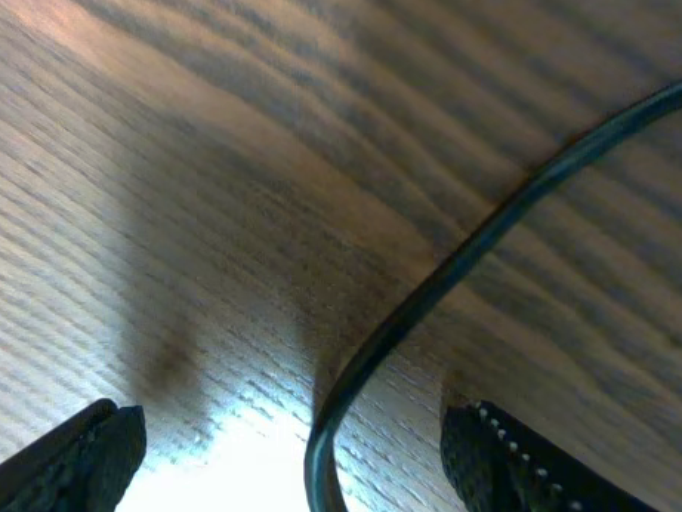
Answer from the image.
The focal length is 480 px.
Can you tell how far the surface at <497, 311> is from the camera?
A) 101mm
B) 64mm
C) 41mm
A)
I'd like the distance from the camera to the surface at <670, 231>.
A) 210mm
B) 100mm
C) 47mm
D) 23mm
B)
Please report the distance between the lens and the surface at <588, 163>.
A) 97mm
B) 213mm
A)
